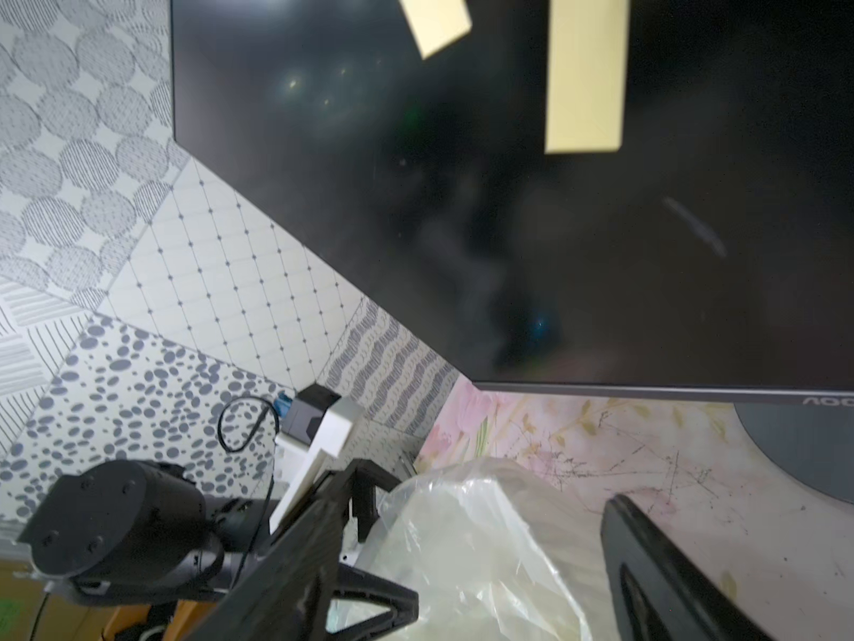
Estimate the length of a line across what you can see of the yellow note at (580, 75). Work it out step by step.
Real size ≈ 2.0 cm
Endpoints: (548, 75), (626, 77)
Size in the image = √((626 − 548)² + (77 − 75)²) = 78 px
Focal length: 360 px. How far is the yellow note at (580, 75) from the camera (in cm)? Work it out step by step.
Distance = focal length × real size / size in the image = 360 × 2.0 / 78 = 9.2 cm
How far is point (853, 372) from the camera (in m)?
0.179
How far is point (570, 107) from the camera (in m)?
0.097
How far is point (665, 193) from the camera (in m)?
0.148
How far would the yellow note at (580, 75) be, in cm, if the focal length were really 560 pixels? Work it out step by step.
Distance = focal length × real size / size in the image = 560 × 2.0 / 78 = 14.4 cm
